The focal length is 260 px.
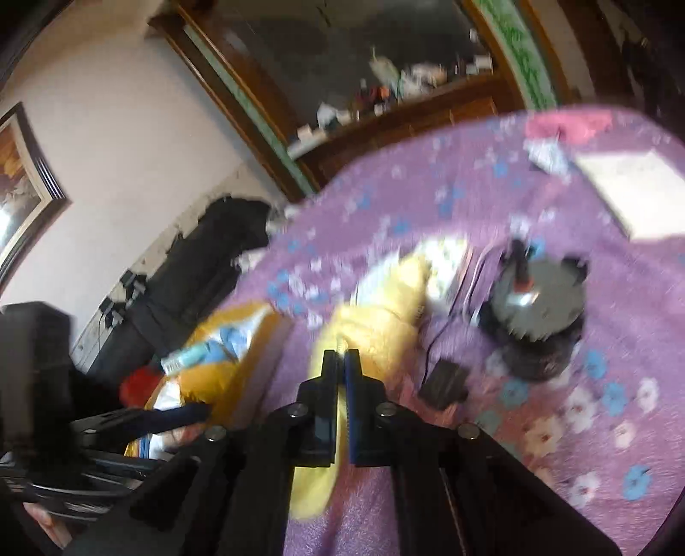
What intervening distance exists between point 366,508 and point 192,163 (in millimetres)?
1863

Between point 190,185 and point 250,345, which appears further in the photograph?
point 190,185

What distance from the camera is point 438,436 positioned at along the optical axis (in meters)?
0.068

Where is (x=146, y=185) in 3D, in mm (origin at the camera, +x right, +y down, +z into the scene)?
(-1148, -602, 1147)

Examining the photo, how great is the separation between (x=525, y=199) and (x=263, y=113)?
5.027 ft

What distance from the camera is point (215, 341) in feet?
1.005

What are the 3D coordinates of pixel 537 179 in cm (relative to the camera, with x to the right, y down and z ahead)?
(25.9, -14.3, 25.3)

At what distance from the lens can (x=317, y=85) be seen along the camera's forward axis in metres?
1.179

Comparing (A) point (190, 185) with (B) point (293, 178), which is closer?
(A) point (190, 185)

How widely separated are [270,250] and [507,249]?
448mm

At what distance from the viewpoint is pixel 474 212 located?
279 mm

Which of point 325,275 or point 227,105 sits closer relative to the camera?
point 325,275

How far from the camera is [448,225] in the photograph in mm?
275

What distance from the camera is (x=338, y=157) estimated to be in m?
1.301

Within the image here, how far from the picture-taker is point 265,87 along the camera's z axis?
48.09 inches

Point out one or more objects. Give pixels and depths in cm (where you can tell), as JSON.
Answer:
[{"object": "purple flowered tabletop", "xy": [535, 205], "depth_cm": 22.5}, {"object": "pink rag", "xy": [565, 122]}, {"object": "small black block", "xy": [443, 382], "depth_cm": 15.6}, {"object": "black round motor", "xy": [535, 316], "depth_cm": 10.8}, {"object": "yellow cloth", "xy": [377, 329]}]

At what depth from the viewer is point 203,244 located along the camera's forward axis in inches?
48.61

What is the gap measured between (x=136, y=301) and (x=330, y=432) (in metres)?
1.328
